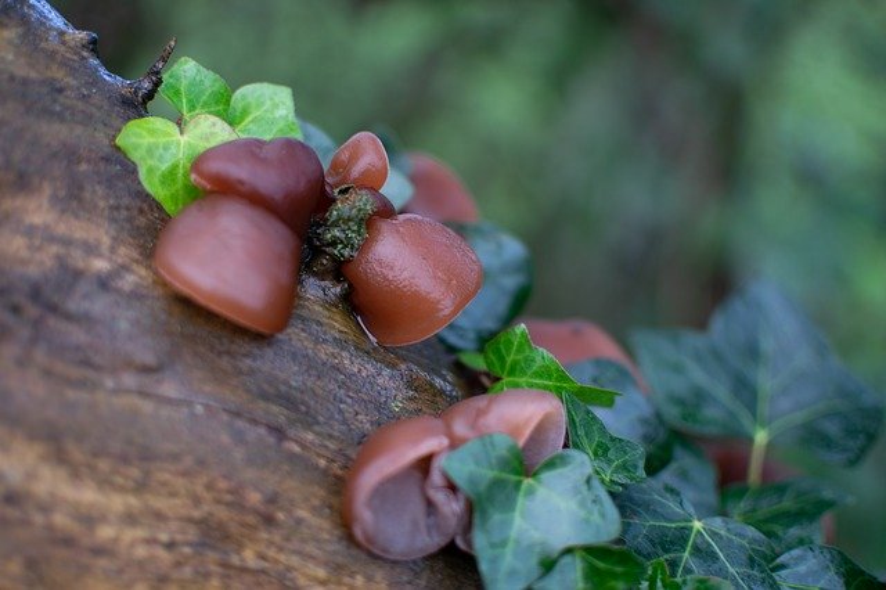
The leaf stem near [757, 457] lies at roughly 36.0 cm from the camera.
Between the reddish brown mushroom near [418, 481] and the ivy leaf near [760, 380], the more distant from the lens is the ivy leaf.
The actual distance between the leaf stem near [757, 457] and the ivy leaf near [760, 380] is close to 2.0 cm.
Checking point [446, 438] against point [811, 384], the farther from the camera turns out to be point [811, 384].
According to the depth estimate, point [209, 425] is 25.0 cm from the camera.
